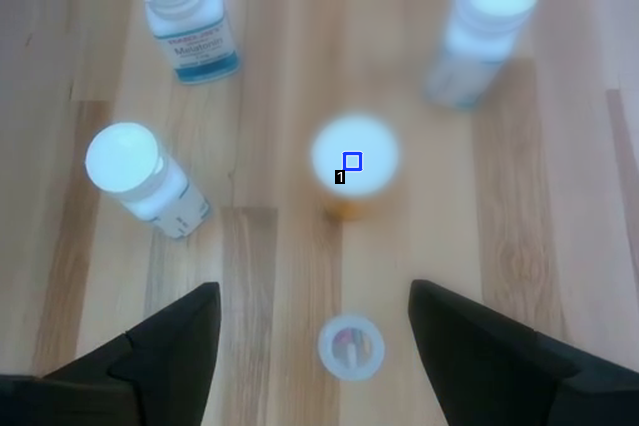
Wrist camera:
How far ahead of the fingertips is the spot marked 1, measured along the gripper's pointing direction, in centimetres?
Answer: 11.7 centimeters
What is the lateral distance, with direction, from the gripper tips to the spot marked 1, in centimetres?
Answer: Right: 2.9 centimeters
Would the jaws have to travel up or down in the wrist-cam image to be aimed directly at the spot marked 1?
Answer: Up
